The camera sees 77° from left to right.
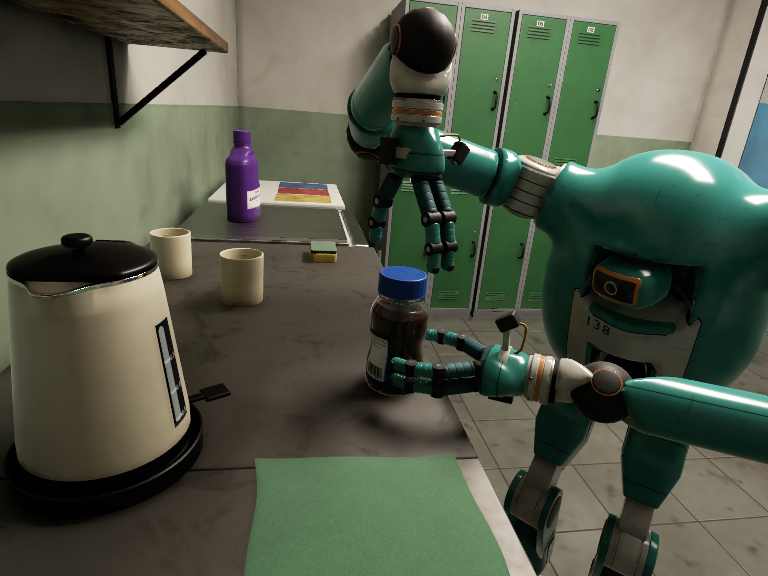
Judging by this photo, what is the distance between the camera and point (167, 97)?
141.0cm

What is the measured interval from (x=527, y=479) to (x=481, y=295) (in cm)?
210.4

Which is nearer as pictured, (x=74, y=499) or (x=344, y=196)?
(x=74, y=499)

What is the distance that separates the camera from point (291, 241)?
55.93 inches

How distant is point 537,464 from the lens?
1085mm

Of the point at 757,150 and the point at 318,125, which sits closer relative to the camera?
the point at 318,125

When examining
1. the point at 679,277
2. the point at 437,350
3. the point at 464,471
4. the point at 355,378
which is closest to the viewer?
the point at 464,471

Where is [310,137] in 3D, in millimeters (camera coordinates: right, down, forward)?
(-466, -955, 3051)

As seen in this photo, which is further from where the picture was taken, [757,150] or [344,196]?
[757,150]

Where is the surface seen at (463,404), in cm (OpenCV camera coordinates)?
(36.4, 53.4, 220.5)

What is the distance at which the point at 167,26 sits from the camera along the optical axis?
2.500ft

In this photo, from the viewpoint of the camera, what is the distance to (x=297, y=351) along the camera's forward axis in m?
0.76

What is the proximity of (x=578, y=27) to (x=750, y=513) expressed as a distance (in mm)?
2430

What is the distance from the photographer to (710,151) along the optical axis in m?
3.30

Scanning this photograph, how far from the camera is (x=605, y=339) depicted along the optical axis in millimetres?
852

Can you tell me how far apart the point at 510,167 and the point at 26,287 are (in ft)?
2.42

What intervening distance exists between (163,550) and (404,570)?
0.674 ft

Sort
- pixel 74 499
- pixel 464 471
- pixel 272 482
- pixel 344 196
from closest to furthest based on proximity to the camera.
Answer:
pixel 74 499
pixel 272 482
pixel 464 471
pixel 344 196

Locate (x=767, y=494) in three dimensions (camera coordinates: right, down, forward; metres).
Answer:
(1.429, 0.770, 1.792)

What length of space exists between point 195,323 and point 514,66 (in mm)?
2475

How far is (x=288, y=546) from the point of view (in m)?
0.42

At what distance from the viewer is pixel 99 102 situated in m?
0.94

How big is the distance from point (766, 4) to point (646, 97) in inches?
30.05
